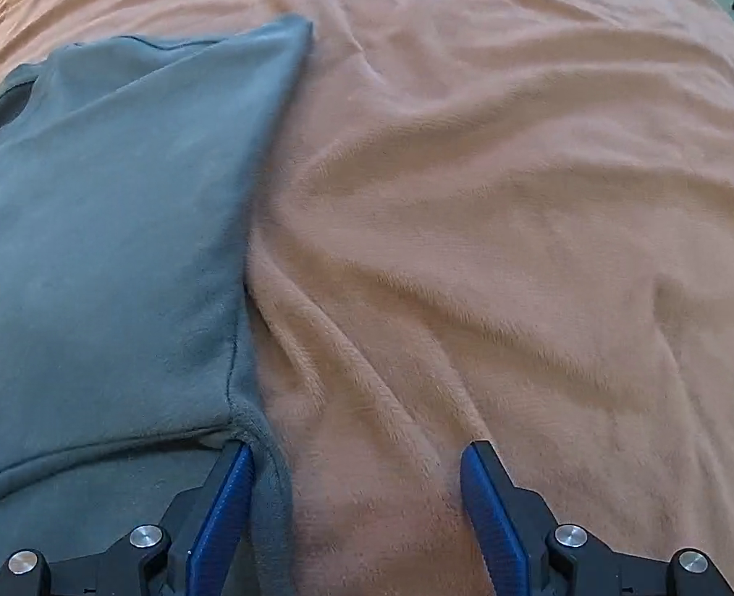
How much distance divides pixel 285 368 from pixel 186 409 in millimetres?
32

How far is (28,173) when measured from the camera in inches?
7.09

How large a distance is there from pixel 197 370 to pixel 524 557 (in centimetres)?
10.4

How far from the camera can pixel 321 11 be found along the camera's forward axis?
229 mm

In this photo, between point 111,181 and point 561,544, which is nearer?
point 561,544

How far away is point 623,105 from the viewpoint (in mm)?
184

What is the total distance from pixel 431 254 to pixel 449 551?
9.1cm

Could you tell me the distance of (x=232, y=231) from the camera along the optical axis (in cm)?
15.4

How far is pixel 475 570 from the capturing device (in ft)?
0.357

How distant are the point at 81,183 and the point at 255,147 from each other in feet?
0.270

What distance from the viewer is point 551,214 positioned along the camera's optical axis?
6.19 inches

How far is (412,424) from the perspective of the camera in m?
0.126

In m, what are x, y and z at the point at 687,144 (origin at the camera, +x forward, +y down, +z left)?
(0.172, -0.077, -0.151)

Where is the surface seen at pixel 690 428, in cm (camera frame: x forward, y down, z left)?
(11.9, 4.0, -10.6)

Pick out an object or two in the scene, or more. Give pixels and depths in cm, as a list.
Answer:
- orange blanket (547, 174): 16.2 cm

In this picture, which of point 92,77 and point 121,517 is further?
point 92,77

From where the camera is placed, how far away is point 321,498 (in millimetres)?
118

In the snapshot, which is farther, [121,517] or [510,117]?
[510,117]
